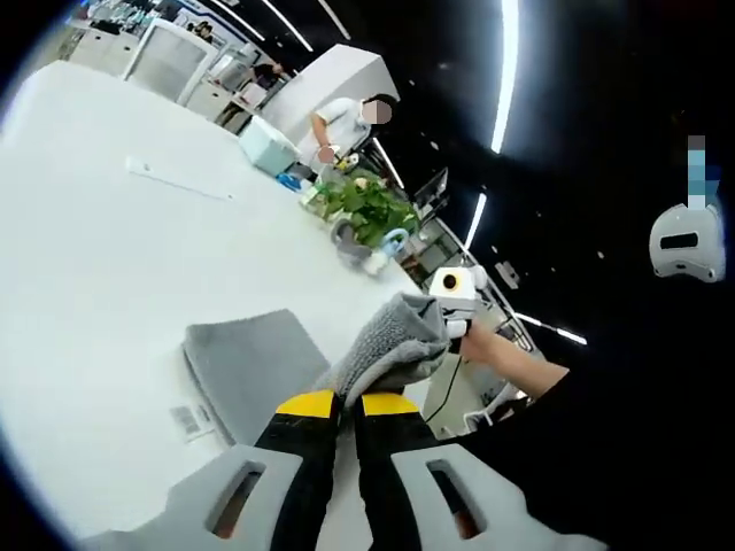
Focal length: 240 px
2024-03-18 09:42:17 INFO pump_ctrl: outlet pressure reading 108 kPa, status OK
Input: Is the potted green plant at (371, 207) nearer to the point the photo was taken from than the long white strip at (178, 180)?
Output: no
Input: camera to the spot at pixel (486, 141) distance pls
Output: 98.6 inches
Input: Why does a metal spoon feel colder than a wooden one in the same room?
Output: Metal conducts heat away from your hand faster than wood does.
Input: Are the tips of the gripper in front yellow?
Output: Yes, they are yellow
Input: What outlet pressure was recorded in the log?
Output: 108 kPa
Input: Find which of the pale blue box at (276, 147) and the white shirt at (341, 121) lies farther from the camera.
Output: the white shirt
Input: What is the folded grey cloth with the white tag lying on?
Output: The white table
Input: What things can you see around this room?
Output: Grey cloths, a leafy plant, a pale box, a white table, people and ceiling lights
